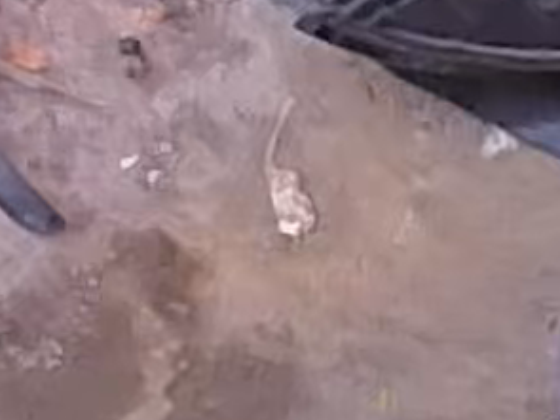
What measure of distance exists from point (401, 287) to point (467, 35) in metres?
0.280

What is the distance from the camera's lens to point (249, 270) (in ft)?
5.198

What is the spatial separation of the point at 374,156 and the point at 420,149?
50 millimetres

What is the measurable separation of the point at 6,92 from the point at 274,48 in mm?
300

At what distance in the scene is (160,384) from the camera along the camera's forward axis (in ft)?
5.078

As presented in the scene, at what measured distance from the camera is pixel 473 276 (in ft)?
5.213

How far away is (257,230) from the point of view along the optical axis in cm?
159.1

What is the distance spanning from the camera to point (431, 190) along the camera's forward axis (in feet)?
5.264

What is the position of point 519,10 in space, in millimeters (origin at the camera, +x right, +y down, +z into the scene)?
(240, -200, 1492)

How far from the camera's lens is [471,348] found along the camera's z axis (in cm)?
156.9

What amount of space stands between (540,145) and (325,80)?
24.5 cm

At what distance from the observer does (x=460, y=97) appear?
1624 millimetres

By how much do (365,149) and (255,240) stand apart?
0.518ft

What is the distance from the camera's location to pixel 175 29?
163.1cm

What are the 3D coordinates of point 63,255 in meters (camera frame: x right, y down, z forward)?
(-0.234, 0.049, 1.567)

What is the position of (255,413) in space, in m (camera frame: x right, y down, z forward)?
(-0.026, 0.216, 1.544)

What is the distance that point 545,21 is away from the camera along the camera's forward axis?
1.507m

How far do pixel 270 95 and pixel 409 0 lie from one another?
8.35 inches
